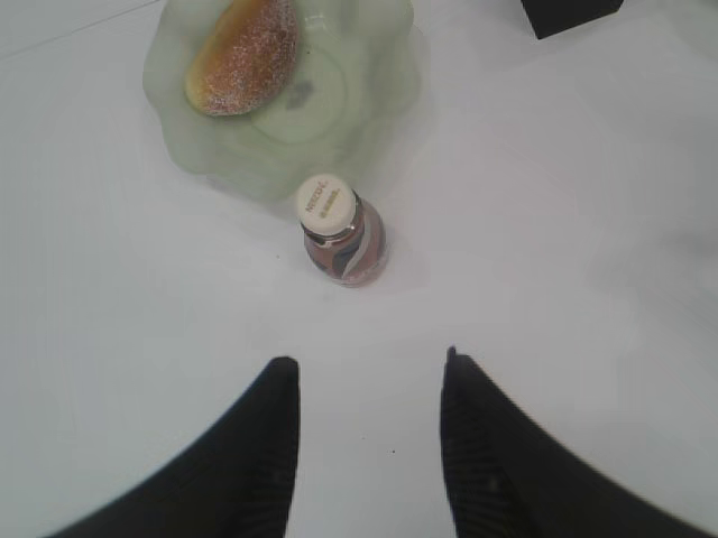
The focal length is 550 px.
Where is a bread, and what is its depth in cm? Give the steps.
Location: (242, 66)
Endpoints: (196, 57), (295, 57)
Apparent span = 295 - 196 = 99 px
True span ≈ 7.8 cm
Distance = focal length × true span / apparent span = 550 × 7.8 / 99 = 43.3 cm
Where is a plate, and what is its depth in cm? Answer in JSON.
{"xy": [355, 81], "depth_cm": 47.8}
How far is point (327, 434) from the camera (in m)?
0.431
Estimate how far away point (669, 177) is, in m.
0.439
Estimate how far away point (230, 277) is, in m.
0.461
